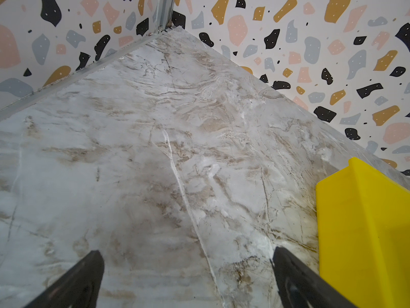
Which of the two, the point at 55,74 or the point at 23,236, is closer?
the point at 23,236

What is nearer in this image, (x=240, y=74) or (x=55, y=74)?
(x=55, y=74)

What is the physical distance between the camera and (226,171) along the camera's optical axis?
26.8 cm

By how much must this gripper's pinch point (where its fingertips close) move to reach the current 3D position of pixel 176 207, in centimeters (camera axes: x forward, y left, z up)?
(11.4, 2.5, -0.7)

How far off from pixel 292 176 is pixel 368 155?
1.052 feet

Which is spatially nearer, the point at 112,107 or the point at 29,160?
the point at 29,160

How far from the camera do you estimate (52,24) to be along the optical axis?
9.68 inches

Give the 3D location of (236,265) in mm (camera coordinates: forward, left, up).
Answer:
(199, -35, -120)

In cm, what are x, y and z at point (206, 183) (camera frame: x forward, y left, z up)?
(24.2, -0.1, -3.9)

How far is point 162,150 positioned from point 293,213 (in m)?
0.22

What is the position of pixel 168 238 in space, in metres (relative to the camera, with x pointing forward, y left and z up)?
(0.184, 0.040, -0.087)

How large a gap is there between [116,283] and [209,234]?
0.346 ft

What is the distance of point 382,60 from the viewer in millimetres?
438

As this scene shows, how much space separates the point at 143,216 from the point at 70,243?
6.8 cm

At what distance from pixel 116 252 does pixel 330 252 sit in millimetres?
269

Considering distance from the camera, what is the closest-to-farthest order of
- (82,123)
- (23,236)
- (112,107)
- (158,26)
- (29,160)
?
(23,236) → (29,160) → (82,123) → (112,107) → (158,26)

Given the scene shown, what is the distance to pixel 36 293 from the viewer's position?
12.0 centimetres

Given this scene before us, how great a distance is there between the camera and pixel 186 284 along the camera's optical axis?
6.64 inches

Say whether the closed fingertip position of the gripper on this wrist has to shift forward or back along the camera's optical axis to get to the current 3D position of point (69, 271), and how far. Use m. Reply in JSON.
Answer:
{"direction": "back", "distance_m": 0.024}

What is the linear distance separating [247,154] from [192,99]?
0.454 feet

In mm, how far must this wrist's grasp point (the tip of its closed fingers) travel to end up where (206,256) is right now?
113

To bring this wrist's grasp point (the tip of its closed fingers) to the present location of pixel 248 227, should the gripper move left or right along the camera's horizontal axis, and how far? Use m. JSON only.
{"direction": "right", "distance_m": 0.067}

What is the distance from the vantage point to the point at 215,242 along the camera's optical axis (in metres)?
0.20

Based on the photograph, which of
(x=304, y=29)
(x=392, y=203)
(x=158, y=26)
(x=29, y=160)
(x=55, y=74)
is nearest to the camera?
(x=29, y=160)

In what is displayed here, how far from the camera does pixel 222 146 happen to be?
0.29 m

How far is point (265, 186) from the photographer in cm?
28.4

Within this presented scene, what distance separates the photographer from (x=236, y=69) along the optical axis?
0.47m
